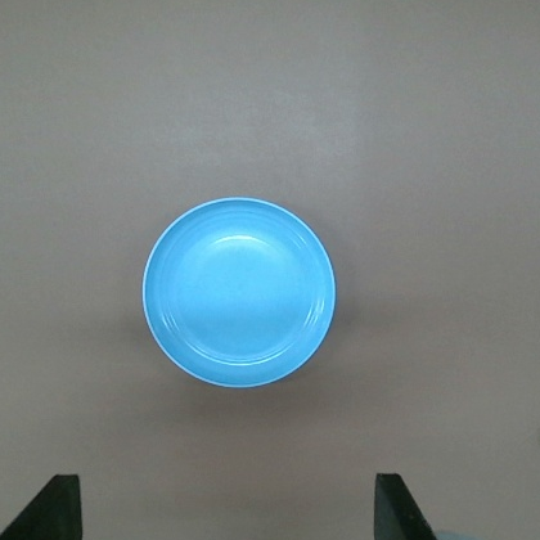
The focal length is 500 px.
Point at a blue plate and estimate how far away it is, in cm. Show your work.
Location: (238, 280)
Endpoints: (143, 292), (334, 292)
Size in the image = 334 − 143 = 191 px
Physical size ≈ 19.6 cm
Distance = focal length × physical size ÷ size in the image = 500 × 19.6 ÷ 191 = 51.3 cm
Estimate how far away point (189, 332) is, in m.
0.531
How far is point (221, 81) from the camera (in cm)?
49.8
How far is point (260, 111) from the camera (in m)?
0.503
